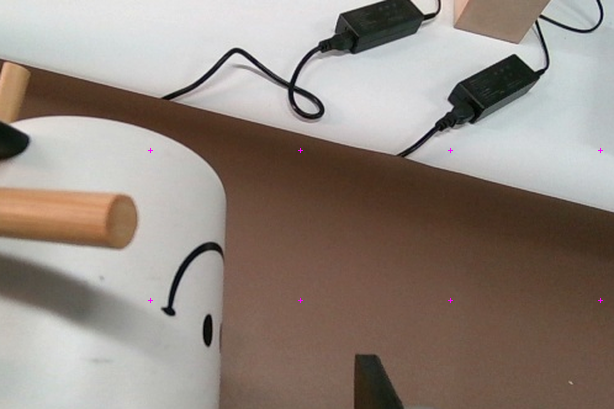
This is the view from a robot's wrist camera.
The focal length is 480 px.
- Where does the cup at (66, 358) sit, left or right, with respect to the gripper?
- Left.
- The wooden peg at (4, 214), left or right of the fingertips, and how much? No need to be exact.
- Left by 4 cm.
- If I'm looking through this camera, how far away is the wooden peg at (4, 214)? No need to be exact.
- 8 cm.
